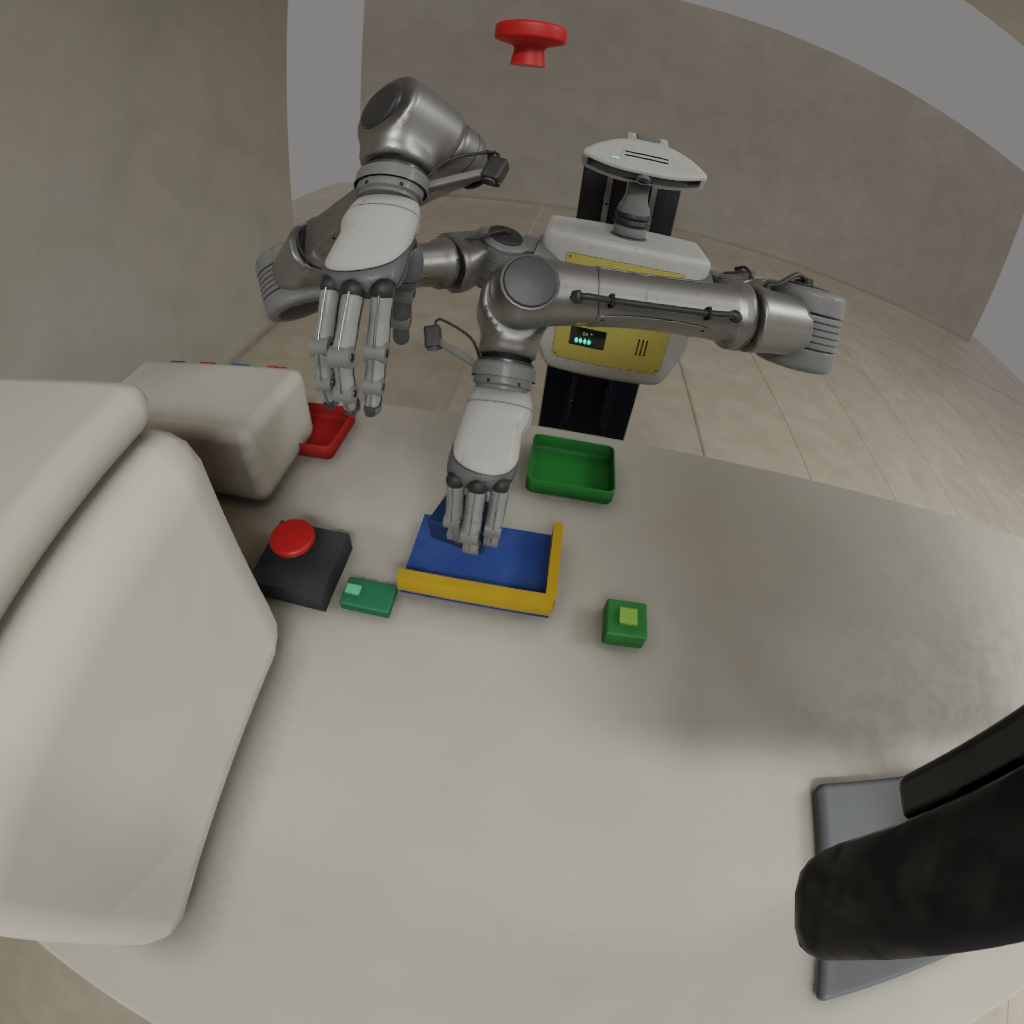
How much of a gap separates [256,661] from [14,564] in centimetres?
28.1

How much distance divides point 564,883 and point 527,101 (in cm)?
696.7

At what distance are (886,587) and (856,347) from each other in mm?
4263

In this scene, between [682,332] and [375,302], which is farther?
[682,332]

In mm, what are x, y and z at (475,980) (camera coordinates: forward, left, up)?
(295, 32, -411)

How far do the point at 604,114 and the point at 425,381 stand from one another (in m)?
5.14

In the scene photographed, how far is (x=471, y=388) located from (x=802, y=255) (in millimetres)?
6085

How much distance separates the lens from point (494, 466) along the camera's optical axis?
0.46m

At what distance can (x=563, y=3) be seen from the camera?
3.63 m

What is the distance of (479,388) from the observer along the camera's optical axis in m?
0.48

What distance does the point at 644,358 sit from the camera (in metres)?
0.90

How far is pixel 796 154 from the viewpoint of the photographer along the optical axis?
4.47m

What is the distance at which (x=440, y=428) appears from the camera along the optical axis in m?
0.81

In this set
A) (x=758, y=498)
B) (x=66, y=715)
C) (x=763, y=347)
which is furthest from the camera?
(x=758, y=498)

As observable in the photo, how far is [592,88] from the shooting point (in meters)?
4.45

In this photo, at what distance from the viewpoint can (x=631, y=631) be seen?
0.54 meters

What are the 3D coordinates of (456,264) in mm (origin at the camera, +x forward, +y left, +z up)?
(738, 91, 406)

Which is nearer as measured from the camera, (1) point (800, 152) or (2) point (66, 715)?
(2) point (66, 715)

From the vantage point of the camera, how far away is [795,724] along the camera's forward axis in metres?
0.49

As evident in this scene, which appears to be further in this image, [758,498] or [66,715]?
[758,498]

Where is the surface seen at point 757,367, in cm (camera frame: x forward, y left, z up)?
(289.2, -161.8, 95.2)

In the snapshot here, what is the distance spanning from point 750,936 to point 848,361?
4.29 m

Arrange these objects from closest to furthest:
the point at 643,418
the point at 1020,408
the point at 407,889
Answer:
the point at 407,889, the point at 643,418, the point at 1020,408
